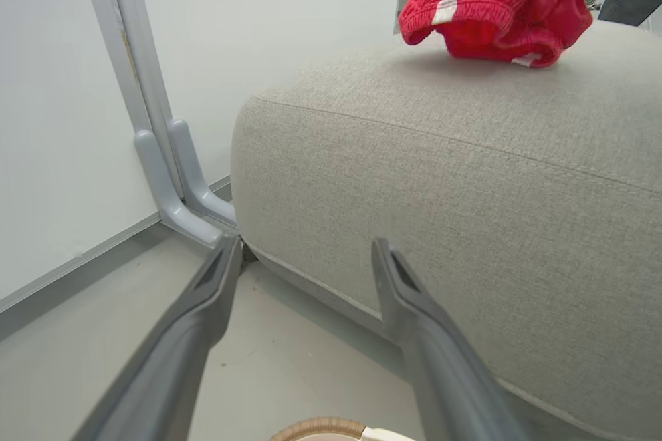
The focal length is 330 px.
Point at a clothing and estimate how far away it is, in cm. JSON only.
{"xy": [520, 32], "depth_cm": 27.1}
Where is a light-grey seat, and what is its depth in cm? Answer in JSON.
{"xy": [535, 176], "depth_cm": 24.0}
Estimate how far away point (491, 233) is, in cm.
25.8
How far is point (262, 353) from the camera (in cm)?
48.1
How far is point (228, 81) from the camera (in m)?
0.679
